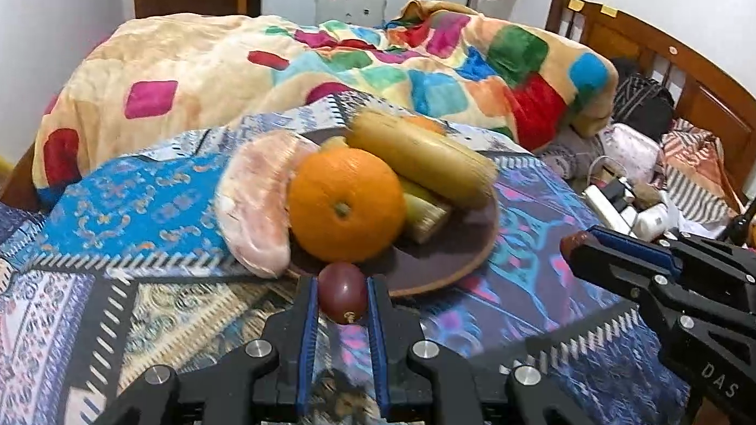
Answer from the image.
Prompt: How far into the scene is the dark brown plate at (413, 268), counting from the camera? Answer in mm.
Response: 199 mm

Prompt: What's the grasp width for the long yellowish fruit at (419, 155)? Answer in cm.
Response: 3.3 cm

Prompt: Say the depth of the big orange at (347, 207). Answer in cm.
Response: 17.1 cm

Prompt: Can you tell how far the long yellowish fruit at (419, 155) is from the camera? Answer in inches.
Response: 7.9 in

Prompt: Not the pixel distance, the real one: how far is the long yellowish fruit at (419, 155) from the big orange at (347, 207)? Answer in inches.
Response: 2.4 in

